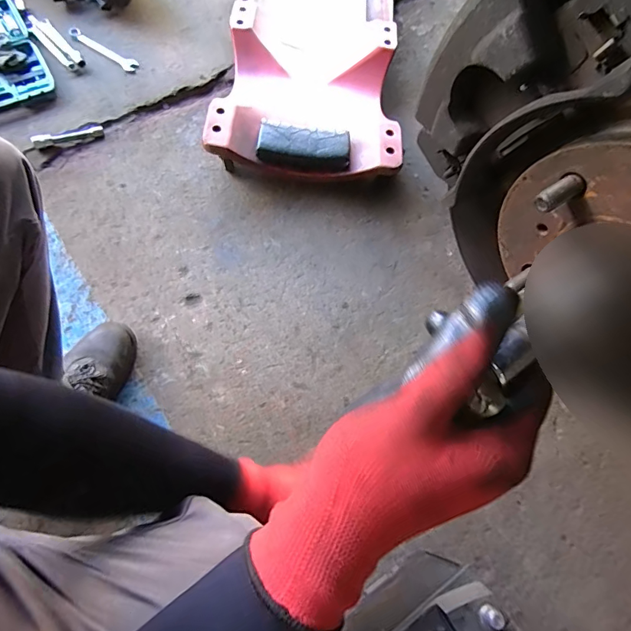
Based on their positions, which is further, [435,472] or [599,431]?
[599,431]

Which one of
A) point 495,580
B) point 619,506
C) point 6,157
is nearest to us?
point 6,157

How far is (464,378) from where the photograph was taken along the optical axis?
0.171 metres

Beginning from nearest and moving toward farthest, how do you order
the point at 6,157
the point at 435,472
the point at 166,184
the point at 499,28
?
the point at 435,472 < the point at 499,28 < the point at 6,157 < the point at 166,184

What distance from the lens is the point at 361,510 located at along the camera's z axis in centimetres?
19.0

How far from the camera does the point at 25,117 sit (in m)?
0.902

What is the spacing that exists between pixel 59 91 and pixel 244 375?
2.660 ft

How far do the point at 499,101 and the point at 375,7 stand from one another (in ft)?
3.611

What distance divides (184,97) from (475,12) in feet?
3.186

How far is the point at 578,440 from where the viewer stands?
80.3 cm

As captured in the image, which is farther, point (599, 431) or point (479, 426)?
point (599, 431)

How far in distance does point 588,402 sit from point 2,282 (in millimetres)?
950

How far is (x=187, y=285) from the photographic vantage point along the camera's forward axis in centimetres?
81.5

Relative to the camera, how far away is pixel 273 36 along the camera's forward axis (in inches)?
39.20

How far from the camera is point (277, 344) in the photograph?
2.598 feet

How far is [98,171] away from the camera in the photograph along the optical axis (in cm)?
88.4

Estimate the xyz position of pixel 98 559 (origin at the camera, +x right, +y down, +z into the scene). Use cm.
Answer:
(-16.4, 18.2, 32.5)

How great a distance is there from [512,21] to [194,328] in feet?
2.275

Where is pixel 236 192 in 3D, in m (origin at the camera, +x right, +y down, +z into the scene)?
(-0.179, -0.277, 0.903)

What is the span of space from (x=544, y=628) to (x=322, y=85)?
1.124 m

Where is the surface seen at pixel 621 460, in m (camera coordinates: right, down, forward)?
(0.542, 0.253, 0.802)

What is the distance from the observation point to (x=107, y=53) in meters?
0.990

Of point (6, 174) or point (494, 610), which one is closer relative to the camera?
point (6, 174)
